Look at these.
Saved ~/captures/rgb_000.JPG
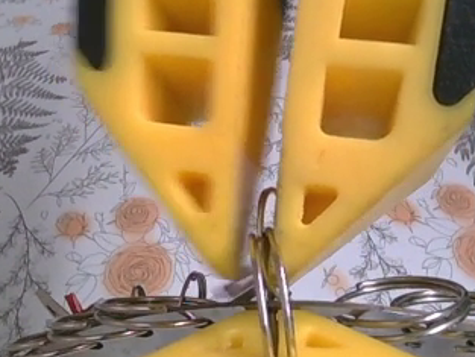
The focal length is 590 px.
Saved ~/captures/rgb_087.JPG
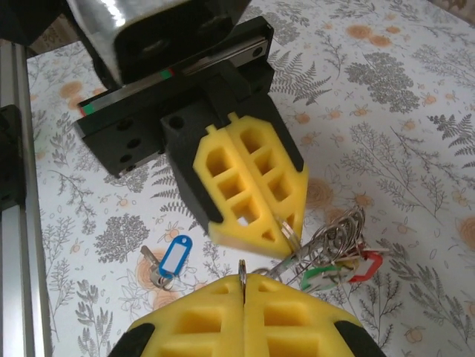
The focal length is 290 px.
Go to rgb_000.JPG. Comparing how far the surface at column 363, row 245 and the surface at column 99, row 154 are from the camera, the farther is the surface at column 99, row 154.
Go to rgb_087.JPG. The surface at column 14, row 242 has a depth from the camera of 34.2 centimeters.
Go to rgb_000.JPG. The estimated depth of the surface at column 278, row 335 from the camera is 8.1 centimeters.
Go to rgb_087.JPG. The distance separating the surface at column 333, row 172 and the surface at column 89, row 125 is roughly 29.3 centimeters.
